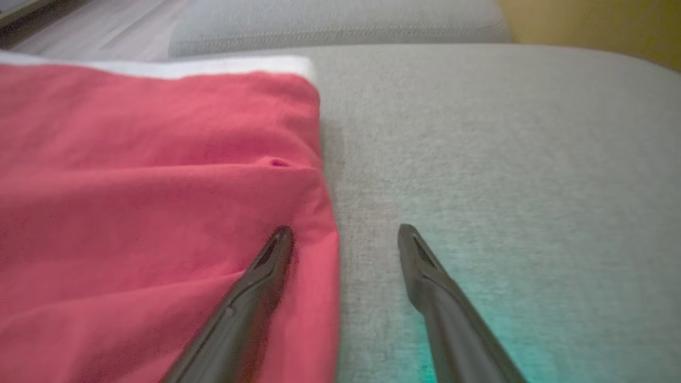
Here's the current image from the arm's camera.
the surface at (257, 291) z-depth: 3.0 inches.
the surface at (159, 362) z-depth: 2.9 inches.
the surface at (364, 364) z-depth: 3.4 inches.
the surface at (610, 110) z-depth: 6.5 inches.
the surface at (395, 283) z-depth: 4.0 inches.
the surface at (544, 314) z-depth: 3.6 inches.
